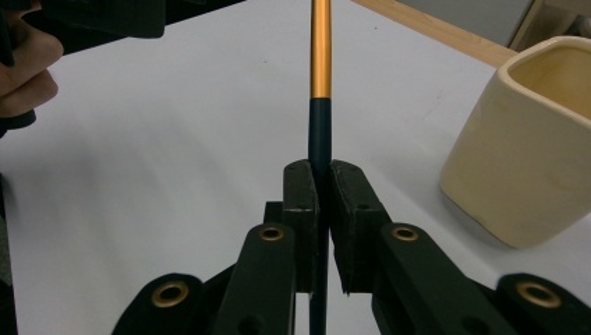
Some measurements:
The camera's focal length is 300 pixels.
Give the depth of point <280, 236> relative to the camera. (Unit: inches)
2.6 in.
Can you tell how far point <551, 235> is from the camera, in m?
0.186 m.
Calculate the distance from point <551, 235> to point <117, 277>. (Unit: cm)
28.4 cm.
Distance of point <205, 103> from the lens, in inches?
12.9 in.
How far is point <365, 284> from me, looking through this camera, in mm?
77 mm.
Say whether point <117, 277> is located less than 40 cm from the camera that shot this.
Yep.
